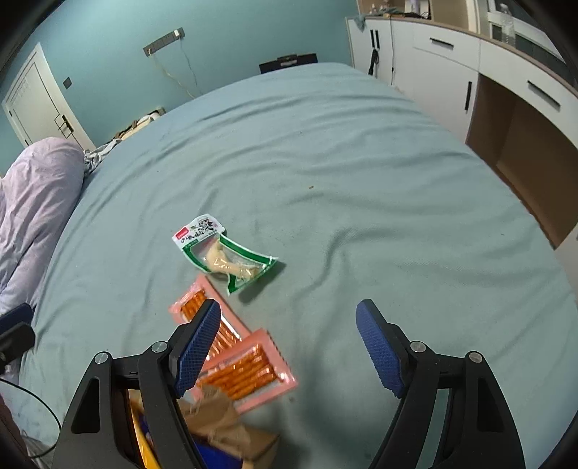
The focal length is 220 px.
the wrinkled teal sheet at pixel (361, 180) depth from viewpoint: 256 mm
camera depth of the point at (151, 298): 234 mm
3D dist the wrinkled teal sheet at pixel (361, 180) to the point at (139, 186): 435 mm
